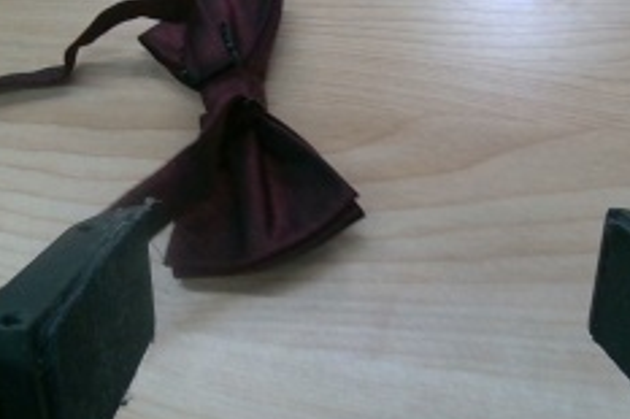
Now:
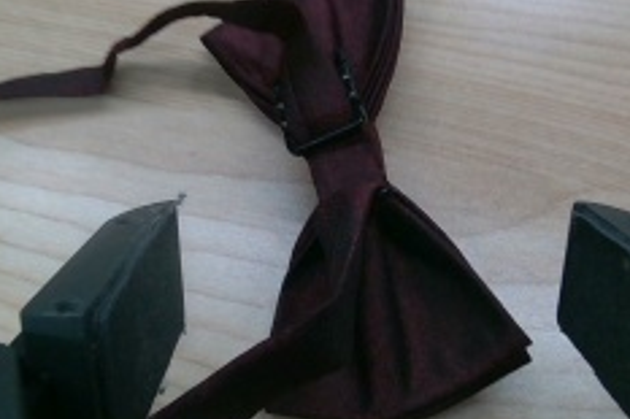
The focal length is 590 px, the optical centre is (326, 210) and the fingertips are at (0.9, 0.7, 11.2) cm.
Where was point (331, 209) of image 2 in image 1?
[214, 117]
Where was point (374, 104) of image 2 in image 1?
[255, 59]
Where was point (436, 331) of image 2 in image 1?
[294, 198]
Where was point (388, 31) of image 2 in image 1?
[267, 15]
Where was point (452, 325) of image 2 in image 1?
[305, 192]
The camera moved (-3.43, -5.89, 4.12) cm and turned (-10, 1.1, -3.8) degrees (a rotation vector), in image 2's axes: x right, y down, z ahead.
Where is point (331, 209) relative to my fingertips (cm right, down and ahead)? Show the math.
Match in image 1: (214, 117)
Lens distortion: small
Without the rotation = (214, 117) rotated by (10, -1.1, 3.8) degrees = (207, -1)
Parallax in y = -1 - 209 = -210 px
Pixels from centre = -1 - 210 = -211 px
Depth = (focal length · move down - pixels from centre · move ahead) / parallax = (590 · (-5.89) - (-211) · 4.12) / (-210) = (-3475.1 - (-869.32)) / (-210) = -2605.78 / (-210) = 12.4 cm
Right of the camera = (x - centre x) · depth / focal length = (331 - 326) · 12.4 / 590 = 0.1 cm
Down from the camera = (y - centre y) · depth / focal length = (209 - 210) · 12.4 / 590 = 0.0 cm
Offset = (right, down, depth) - fingertips = (0.1, 0.0, 12.4) - (0.9, 0.7, 11.2) = (-0.8, -0.7, 1.2) cm
Is that point where the fingertips would close? maybe
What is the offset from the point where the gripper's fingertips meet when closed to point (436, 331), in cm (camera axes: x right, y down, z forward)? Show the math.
Match in image 1: (294, 198)
Lens distortion: small
Without the rotation = (294, 198) rotated by (10, -1.1, 3.8) degrees = (286, 91)
Parallax in y = 91 - 331 = -240 px
Pixels from centre = 91 - 210 = -119 px
Depth = (focal length · move down - pixels from centre · move ahead) / parallax = (590 · (-5.89) - (-119) · 4.12) / (-240) = (-3475.1 - (-490.28)) / (-240) = -2984.82 / (-240) = 12.4 cm
Right of the camera = (x - centre x) · depth / focal length = (436 - 326) · 12.4 / 590 = 2.3 cm
Down from the camera = (y - centre y) · depth / focal length = (331 - 210) · 12.4 / 590 = 2.5 cm
Offset = (right, down, depth) - fingertips = (2.3, 2.5, 12.4) - (0.9, 0.7, 11.2) = (1.4, 1.8, 1.2) cm
Is that point where the fingertips would close? no
